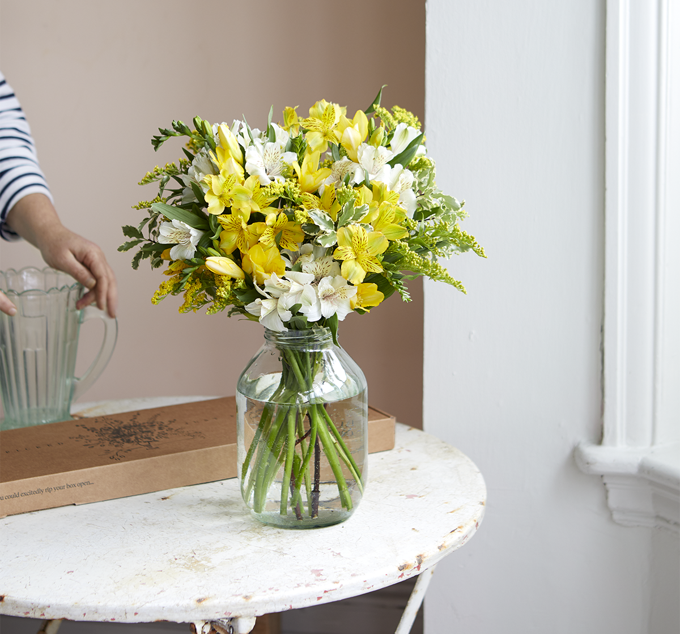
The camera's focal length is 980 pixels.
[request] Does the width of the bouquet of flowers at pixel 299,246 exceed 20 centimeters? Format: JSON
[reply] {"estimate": true}
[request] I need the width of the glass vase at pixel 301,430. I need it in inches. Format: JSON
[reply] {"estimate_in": 5.2}
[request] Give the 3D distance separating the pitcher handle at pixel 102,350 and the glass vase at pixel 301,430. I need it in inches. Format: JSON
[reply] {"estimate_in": 18.5}
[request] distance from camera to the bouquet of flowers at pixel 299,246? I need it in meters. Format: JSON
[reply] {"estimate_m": 0.970}
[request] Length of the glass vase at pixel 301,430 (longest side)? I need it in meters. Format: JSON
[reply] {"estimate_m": 0.205}
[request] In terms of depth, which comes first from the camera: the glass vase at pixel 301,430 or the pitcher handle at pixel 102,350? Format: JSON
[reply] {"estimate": "glass vase"}
